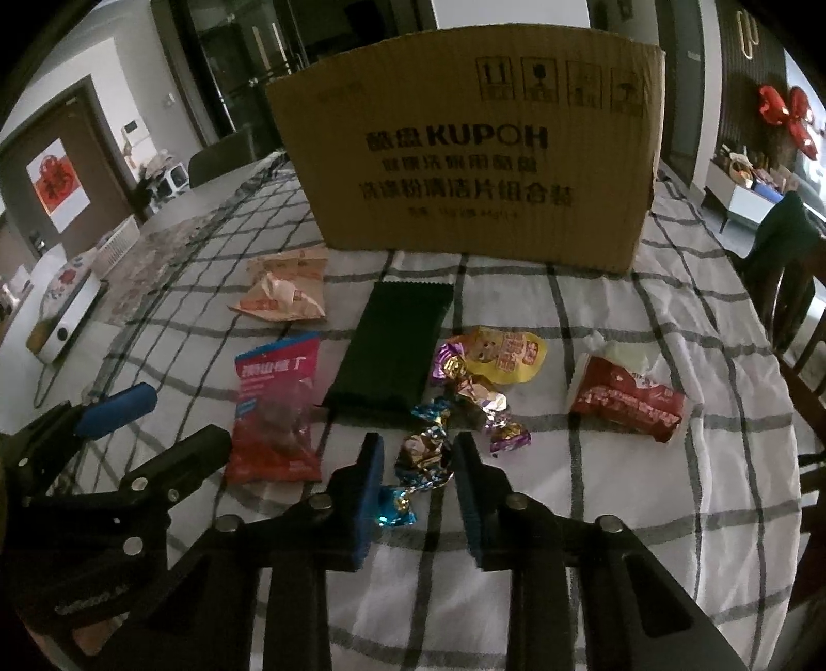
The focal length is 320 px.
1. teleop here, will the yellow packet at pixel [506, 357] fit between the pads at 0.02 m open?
Nope
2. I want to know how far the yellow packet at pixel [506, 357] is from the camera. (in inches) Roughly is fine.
That's 5 in.
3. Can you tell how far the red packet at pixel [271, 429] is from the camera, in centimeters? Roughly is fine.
Its depth is about 14 cm.
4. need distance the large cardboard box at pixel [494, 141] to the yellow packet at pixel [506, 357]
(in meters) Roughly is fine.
That's roughly 0.11 m.
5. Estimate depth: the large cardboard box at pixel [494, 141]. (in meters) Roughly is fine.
Somewhere near 0.13 m.
